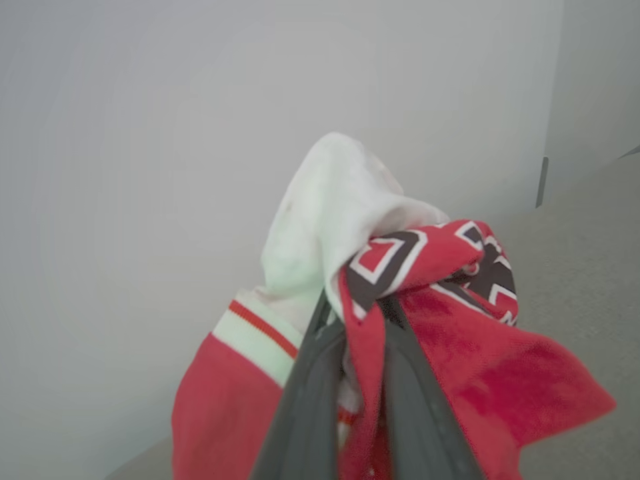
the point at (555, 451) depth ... 10 inches.
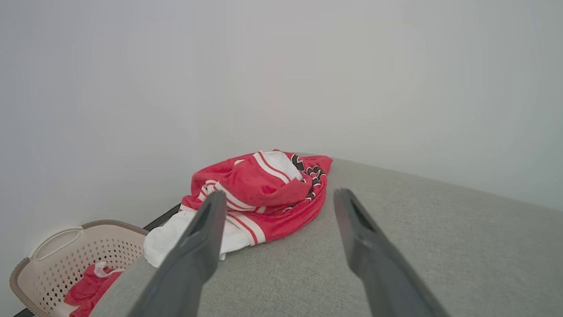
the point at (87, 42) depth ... 23 inches.
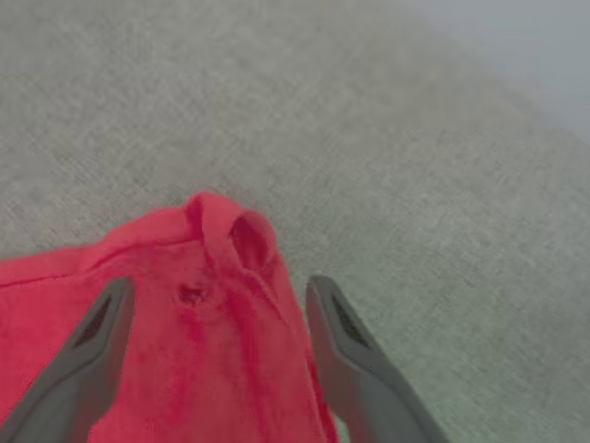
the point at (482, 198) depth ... 7 inches.
